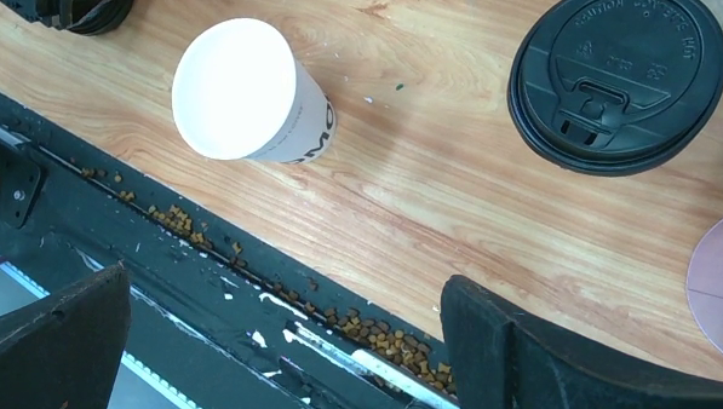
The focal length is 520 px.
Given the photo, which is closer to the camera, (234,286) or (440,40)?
(440,40)

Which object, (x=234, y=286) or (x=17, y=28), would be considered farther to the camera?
(x=17, y=28)

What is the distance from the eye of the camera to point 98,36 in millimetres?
490

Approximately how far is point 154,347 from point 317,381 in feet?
0.507

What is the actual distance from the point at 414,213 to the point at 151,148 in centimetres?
24.9

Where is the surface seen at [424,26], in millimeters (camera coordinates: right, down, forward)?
(45, -133, 396)

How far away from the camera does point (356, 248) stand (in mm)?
399

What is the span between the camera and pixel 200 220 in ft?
1.511

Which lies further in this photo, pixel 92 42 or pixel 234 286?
pixel 92 42

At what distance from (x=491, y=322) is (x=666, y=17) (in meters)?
0.200

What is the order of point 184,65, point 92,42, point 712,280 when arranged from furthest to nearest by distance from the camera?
1. point 92,42
2. point 184,65
3. point 712,280

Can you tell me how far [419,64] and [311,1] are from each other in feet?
0.354

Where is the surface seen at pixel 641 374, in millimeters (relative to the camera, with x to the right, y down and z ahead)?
(39, 24, 77)

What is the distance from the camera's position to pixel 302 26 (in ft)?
1.397

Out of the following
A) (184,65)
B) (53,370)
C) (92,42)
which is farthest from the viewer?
(92,42)

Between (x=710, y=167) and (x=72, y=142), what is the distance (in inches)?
20.82

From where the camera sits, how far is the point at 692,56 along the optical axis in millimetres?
238

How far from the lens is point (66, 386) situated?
0.102 metres

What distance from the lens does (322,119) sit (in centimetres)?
37.0

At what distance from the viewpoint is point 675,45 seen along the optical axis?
0.240 meters

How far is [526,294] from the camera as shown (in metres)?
0.363

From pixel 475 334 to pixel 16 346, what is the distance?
0.302 feet

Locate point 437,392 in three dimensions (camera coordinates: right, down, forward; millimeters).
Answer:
(54, 136, 380)
